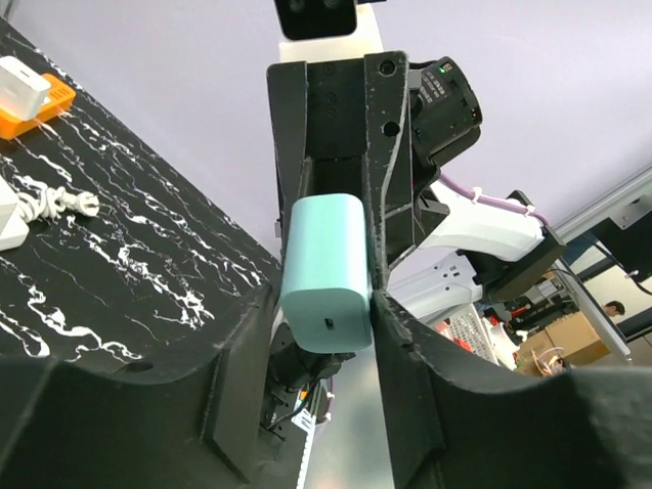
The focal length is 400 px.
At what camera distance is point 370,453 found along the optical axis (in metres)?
0.663

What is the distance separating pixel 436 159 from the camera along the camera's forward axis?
31.3cm

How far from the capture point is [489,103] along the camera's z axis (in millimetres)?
702

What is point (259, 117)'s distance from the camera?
29.74 inches

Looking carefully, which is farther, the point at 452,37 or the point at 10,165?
the point at 452,37

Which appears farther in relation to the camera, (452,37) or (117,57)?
(117,57)

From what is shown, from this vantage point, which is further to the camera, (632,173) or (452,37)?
(632,173)

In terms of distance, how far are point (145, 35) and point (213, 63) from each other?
0.130m

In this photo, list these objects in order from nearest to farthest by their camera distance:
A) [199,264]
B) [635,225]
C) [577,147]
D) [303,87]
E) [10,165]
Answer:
[303,87] < [10,165] < [199,264] < [577,147] < [635,225]

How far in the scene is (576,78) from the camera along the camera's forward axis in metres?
0.667

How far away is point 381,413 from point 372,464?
0.113 metres

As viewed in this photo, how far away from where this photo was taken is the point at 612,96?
0.672 m

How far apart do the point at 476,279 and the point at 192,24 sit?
635 millimetres

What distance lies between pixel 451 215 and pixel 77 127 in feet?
2.007

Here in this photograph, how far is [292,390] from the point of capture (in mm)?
594

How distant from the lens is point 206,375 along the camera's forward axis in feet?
0.228

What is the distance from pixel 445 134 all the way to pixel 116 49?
0.708m

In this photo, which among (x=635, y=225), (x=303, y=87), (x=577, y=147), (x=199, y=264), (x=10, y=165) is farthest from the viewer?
(x=635, y=225)

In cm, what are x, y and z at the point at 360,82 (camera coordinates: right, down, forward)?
(1.8, -8.4, 20.7)

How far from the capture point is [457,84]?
27.2cm

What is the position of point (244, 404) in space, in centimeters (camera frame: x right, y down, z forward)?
(-2.0, 4.0, 9.8)

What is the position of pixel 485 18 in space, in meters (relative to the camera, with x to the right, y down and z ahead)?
(0.259, -0.367, 0.645)

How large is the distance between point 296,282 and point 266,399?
0.493 meters
